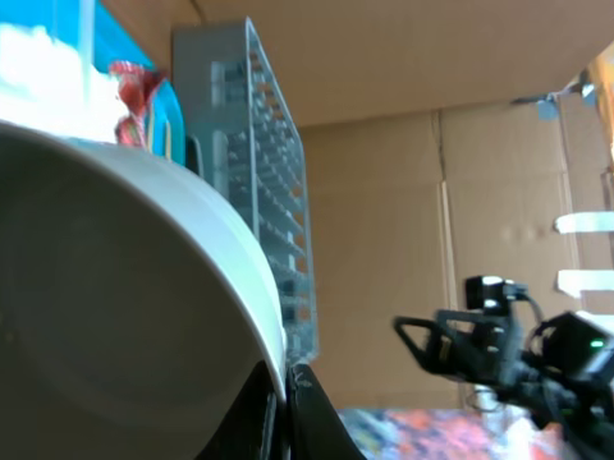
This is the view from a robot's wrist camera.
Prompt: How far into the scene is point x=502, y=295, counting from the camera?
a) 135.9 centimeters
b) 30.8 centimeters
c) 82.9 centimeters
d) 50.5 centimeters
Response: d

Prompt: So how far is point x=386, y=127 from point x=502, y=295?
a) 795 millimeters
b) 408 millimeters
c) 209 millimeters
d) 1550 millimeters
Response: a

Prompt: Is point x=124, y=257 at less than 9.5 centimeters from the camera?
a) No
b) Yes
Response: a

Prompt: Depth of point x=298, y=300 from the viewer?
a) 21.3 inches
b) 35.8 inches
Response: b

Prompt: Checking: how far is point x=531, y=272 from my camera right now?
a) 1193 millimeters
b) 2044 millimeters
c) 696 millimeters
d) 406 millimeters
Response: a

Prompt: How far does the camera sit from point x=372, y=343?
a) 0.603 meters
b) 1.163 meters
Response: b

